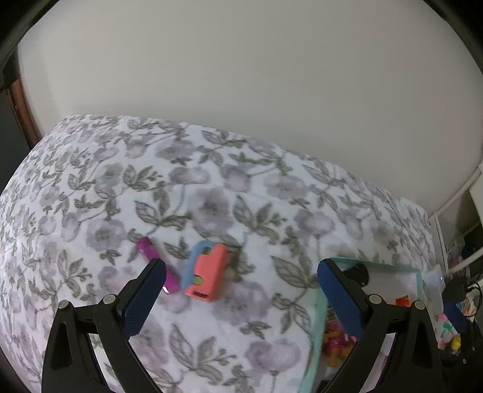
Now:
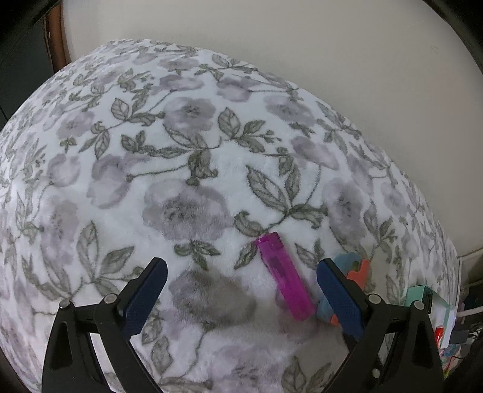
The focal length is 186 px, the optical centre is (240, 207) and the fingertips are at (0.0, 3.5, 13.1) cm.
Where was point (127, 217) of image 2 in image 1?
[79, 243]
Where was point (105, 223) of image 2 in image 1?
[70, 249]
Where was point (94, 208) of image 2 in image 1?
[64, 242]
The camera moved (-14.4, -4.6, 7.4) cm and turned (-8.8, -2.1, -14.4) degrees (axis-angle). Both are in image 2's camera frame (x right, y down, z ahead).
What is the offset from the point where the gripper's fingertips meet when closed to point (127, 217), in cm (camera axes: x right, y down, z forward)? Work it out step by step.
Match in image 1: (79, 243)
Lens distortion: too large to triangulate
Estimated depth ≈ 13.3 cm
Right of the camera ≈ -9.3 cm
Down from the camera ≈ 0.8 cm
From the fingertips = (right, down, depth) - fingertips = (-9.3, 0.8, 13.3) - (0.0, 3.5, 13.1) = (-9.3, -2.7, 0.2) cm
Between the fingers? no
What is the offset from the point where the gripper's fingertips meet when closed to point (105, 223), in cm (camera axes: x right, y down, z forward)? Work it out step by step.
Match in image 1: (70, 249)
Lens distortion: too large to triangulate
Estimated depth ≈ 12.7 cm
Right of the camera ≈ -11.5 cm
Down from the camera ≈ 1.3 cm
From the fingertips = (right, down, depth) - fingertips = (-11.5, 1.3, 12.7) - (0.0, 3.5, 13.1) = (-11.5, -2.2, -0.4) cm
Between the fingers? no
